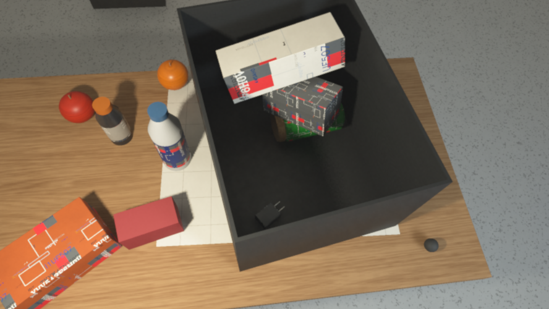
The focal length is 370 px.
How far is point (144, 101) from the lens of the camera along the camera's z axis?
30.72 inches

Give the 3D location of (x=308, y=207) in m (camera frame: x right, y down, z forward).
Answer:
(0.063, 0.100, 0.693)

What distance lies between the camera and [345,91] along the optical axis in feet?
2.472

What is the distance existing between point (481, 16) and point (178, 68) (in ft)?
6.713

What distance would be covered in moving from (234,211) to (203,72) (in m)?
0.293

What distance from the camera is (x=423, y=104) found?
0.818m

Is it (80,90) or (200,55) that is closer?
(200,55)

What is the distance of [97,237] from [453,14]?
222.3 cm

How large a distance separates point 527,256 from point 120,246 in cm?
158.6

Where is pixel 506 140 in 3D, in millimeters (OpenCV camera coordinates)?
(1104, -66, 1752)

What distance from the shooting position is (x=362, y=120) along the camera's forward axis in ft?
2.325

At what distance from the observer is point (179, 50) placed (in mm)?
1881

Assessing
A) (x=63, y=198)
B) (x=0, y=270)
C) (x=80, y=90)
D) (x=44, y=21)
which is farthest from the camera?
(x=44, y=21)

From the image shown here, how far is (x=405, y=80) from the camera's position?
0.846m

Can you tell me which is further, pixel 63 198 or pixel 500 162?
pixel 500 162

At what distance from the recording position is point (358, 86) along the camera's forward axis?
2.272 ft

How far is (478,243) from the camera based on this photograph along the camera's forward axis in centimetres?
68.4
